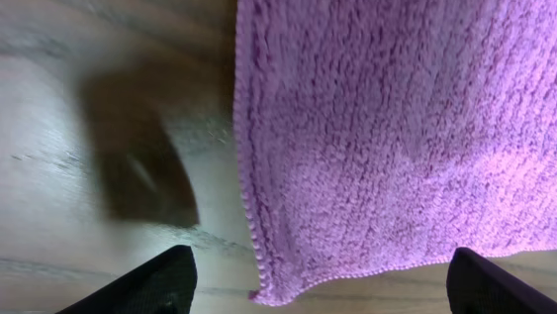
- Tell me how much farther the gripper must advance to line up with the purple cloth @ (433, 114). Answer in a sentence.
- The approach depth from the fingertips to the purple cloth @ (433, 114) is about 39 mm.
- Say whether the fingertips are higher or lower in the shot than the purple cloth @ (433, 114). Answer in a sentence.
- The fingertips are lower in the shot.
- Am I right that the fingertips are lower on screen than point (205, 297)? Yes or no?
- No.
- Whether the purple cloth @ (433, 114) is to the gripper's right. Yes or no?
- yes
